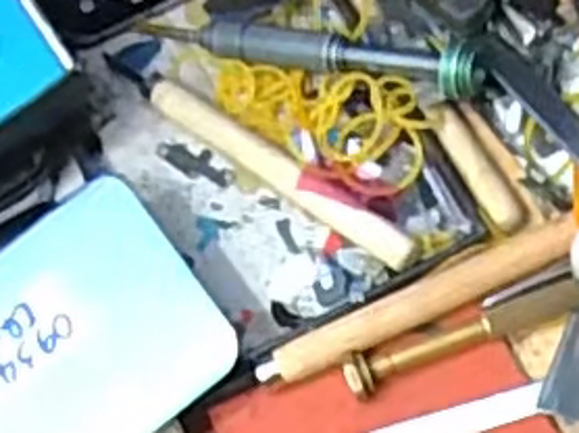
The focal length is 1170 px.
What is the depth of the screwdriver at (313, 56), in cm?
37.0
